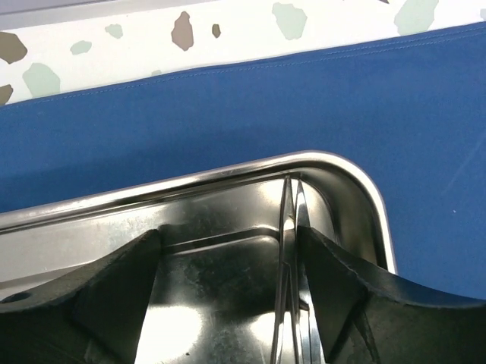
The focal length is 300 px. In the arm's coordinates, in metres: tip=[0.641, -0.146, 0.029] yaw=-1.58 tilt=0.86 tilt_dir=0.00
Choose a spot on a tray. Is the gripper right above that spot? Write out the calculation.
Tray: at (228, 221)
Where the gripper would land: (232, 231)
Error right in the picture ≈ -0.002 m
Error up in the picture ≈ 0.006 m
Picture right, in the arm's axes = (cos(yaw), sin(yaw)) = (cos(-1.58), sin(-1.58)) = (-0.009, -1.000)
Picture up, in the arm's axes = (-sin(yaw), cos(yaw)) = (1.000, -0.009)
Move = error right · picture right + error up · picture up = -0.002 · (-0.009, -1.000) + 0.006 · (1.000, -0.009) = (0.006, 0.002) m
Goal = tip + move = (0.641, -0.146) + (0.006, 0.002) = (0.647, -0.144) m
Length of the move = √(0.006² + 0.002²) = 0.006 m
Lined up (within 0.02 m)? 0.006 < 0.02, so yes
